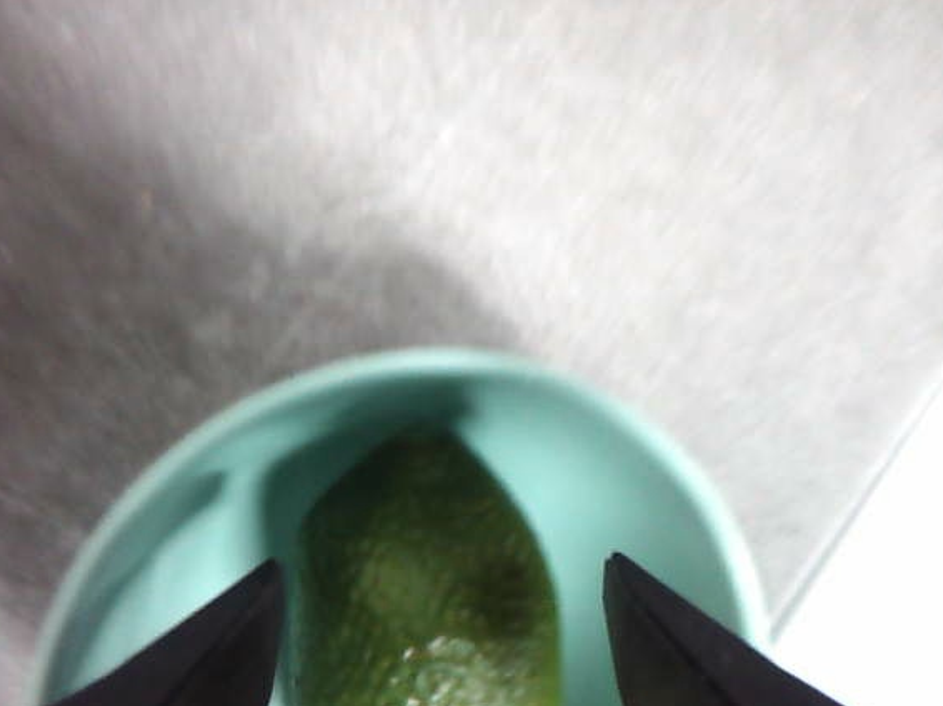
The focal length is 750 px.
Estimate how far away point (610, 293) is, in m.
0.186
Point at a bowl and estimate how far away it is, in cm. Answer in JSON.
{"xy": [635, 498], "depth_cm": 16.5}
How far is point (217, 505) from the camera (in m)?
0.149
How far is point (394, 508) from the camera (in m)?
0.131
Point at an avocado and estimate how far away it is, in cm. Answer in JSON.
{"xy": [424, 636], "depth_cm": 12.0}
